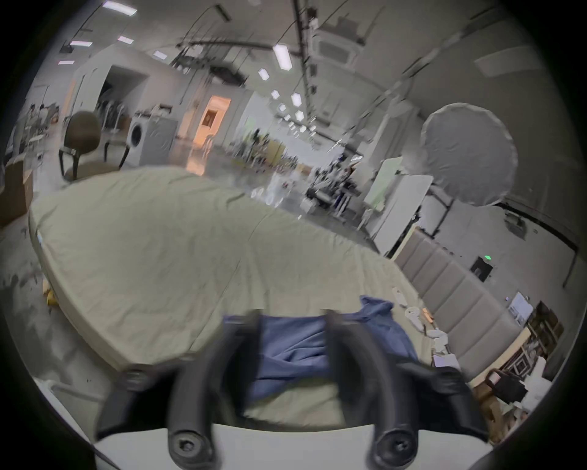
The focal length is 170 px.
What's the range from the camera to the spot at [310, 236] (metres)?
0.861
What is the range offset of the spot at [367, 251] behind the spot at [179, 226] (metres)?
0.600
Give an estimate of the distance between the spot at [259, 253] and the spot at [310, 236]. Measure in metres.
0.359
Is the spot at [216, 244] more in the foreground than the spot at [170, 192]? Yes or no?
yes
